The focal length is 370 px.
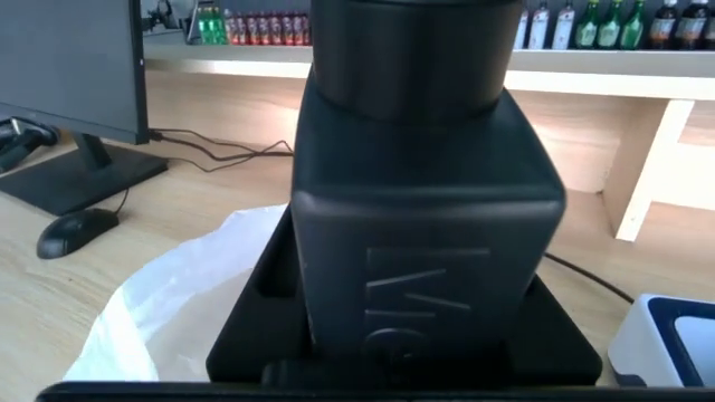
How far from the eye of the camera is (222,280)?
0.322m

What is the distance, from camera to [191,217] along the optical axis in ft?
1.521

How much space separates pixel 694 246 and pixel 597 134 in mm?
152

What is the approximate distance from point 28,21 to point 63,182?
8.85 inches

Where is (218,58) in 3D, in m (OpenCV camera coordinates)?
(-0.211, -0.220, 0.555)

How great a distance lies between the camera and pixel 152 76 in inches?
27.24

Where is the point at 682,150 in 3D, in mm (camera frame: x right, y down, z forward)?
(369, -58, 405)

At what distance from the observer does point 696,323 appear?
245mm

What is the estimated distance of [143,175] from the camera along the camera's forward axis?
0.566 m

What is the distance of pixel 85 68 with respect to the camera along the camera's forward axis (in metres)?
0.435

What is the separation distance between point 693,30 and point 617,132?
4.685 feet

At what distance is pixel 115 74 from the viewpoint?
0.409 metres

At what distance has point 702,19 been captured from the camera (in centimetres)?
131.7

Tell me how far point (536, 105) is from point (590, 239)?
0.169 metres

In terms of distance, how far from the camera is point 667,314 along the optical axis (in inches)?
9.94

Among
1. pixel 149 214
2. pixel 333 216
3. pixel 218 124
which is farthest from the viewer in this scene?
pixel 218 124

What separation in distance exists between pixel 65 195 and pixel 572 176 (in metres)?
0.705

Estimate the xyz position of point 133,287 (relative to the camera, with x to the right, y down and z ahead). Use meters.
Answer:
(-0.135, 0.052, 0.220)

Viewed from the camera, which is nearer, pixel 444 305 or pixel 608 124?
pixel 444 305

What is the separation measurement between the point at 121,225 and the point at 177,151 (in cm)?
23.2

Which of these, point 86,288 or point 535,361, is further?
point 86,288

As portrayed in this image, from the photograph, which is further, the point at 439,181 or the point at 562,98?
the point at 562,98

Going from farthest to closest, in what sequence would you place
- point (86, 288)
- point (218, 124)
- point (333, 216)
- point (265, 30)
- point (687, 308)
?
point (265, 30), point (218, 124), point (86, 288), point (687, 308), point (333, 216)
